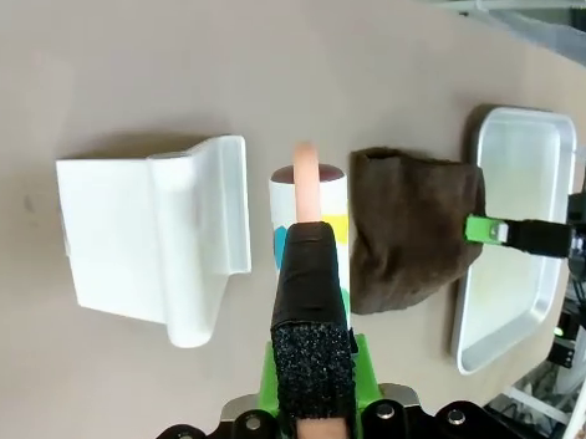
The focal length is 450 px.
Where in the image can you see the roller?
[311,210]

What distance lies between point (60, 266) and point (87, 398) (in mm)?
111

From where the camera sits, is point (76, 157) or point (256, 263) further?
point (256, 263)

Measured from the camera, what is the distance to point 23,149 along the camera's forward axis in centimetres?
25.2

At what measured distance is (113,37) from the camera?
0.270 metres

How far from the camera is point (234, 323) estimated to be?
37.2cm

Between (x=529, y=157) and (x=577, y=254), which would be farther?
(x=529, y=157)

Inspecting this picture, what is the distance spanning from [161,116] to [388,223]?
0.793 ft

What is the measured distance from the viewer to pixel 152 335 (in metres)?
0.331

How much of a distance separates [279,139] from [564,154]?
550mm

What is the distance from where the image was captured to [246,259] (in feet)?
1.111

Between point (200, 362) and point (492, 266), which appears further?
point (492, 266)

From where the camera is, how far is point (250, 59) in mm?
331

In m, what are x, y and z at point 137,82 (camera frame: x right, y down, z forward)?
(-0.106, -0.095, 0.287)

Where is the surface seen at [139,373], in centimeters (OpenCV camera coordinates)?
(-12.3, 12.2, 33.0)

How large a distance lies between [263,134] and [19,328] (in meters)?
0.235

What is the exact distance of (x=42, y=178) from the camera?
0.264 metres

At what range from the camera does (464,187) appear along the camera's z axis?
16.14 inches
